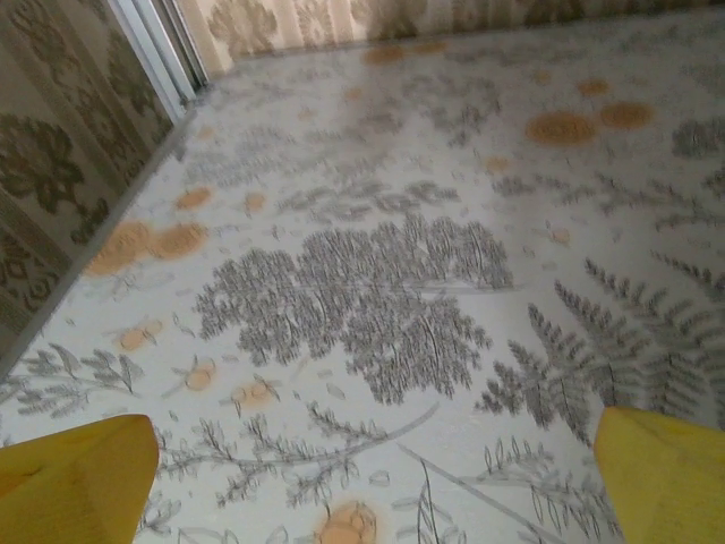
Prompt: Compute the depth difference, pixel x=419, y=196 minus pixel x=256, y=496. In millimetres, please. Number only.
Response: 93

Prompt: Pick the nearer of pixel x=20, y=163 and pixel x=655, y=290.
Response: pixel x=655, y=290

Prompt: Along the viewing direction, how far away is pixel x=486, y=288? In millimetres, please. Number only.
Response: 201

Prompt: Which of pixel x=27, y=194 and pixel x=458, y=462 is at the greater distance from the camera?
Response: pixel x=27, y=194

